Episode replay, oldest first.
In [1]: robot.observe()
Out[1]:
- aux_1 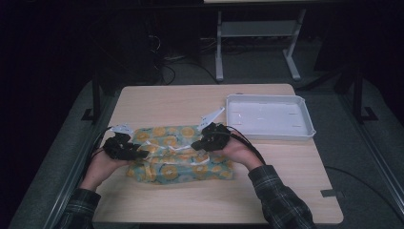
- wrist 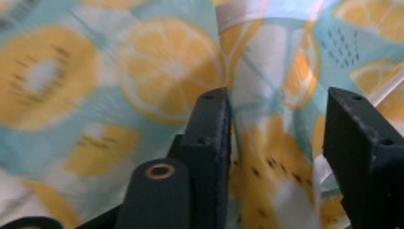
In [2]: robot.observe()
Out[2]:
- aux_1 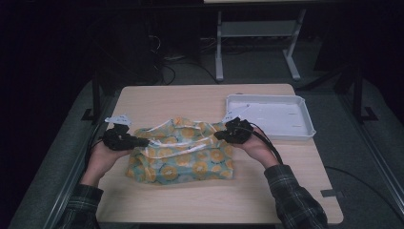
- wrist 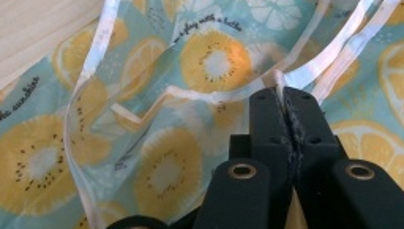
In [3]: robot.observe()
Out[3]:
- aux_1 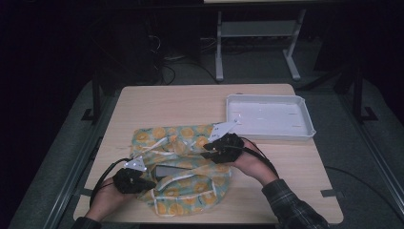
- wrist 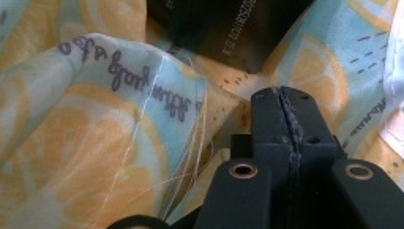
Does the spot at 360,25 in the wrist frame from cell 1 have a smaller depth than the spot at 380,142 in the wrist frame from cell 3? nope
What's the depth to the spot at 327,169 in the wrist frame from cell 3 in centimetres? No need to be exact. 7 centimeters
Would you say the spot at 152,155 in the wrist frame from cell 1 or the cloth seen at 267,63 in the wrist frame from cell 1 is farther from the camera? the spot at 152,155 in the wrist frame from cell 1
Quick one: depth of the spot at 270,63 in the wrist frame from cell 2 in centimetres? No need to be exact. 22 centimeters
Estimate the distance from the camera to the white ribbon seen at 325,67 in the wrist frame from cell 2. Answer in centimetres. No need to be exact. 17 centimeters
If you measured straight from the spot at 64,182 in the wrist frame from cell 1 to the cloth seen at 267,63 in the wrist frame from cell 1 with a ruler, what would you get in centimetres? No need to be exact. 11 centimeters
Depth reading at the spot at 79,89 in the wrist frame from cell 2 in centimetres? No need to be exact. 19 centimeters
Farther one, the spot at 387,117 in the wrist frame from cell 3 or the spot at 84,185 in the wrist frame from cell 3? the spot at 387,117 in the wrist frame from cell 3
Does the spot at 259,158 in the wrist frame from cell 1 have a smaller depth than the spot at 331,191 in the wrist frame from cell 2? nope
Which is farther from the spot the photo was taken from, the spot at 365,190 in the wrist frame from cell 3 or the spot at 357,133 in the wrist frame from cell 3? the spot at 357,133 in the wrist frame from cell 3
